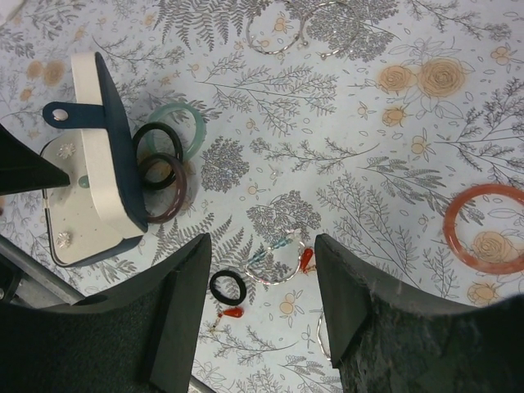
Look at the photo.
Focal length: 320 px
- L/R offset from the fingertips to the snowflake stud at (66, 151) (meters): left by 0.234
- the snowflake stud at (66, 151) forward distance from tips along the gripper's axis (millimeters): 203
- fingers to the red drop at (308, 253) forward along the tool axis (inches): 3.0
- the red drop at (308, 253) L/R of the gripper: right
